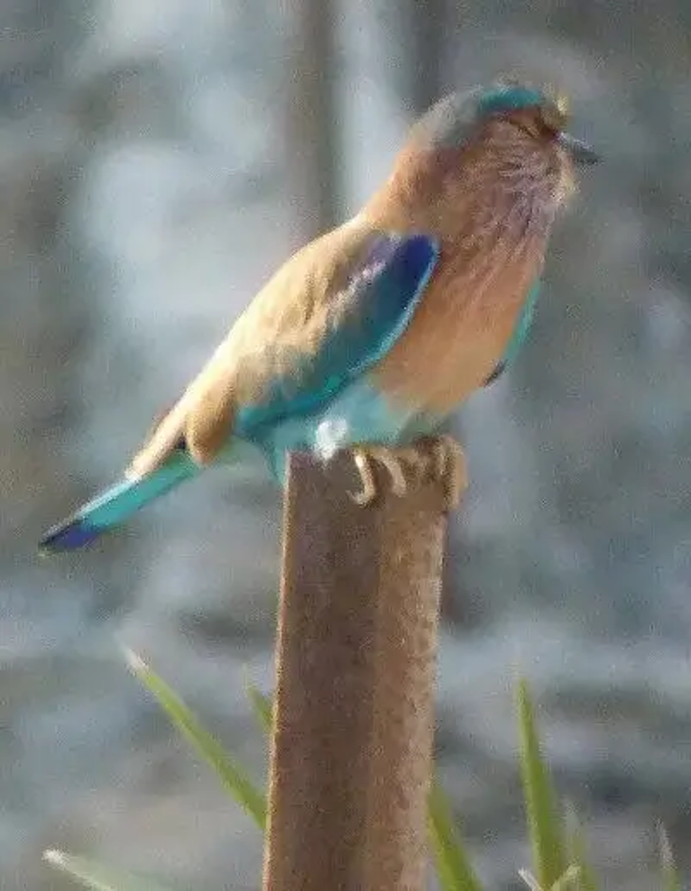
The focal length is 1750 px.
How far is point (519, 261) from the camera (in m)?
0.732
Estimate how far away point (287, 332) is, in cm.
74.2
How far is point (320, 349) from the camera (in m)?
0.729
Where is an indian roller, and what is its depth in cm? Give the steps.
Location: (377, 309)
Endpoints: (45, 548), (569, 133)
Apparent span = sqrt((569 - 45)^2 + (548 - 133)^2) = 668 px
Real span ≈ 28.0 cm
Distance = focal length * real span / apparent span = 1750 * 28.0 / 668 = 73.4 cm
